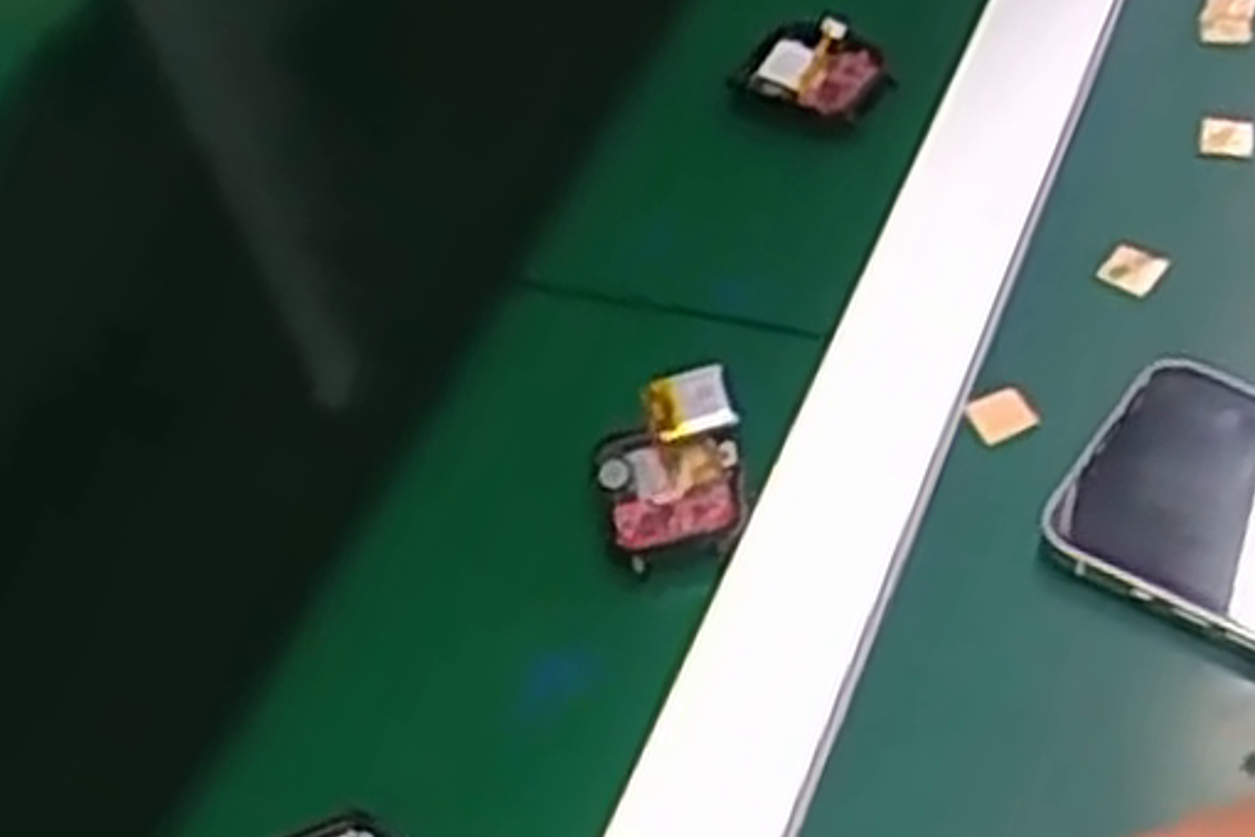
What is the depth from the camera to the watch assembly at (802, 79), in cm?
54.4
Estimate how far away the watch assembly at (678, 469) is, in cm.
44.6
